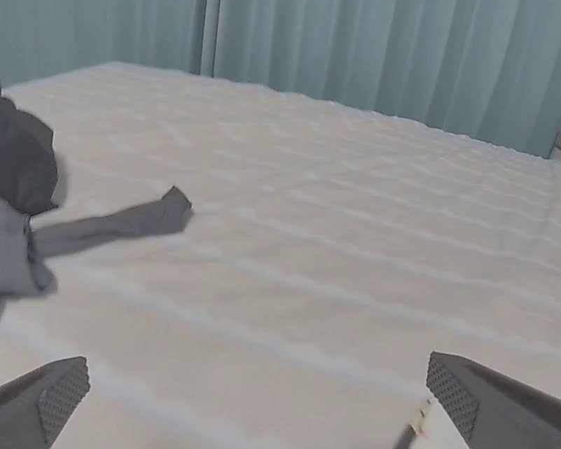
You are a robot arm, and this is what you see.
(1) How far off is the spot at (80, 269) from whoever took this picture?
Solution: 0.276 m.
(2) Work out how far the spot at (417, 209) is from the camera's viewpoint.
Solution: 0.478 m.
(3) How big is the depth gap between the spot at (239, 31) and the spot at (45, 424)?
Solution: 1.074 m.
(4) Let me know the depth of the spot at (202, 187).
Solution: 0.425 m.
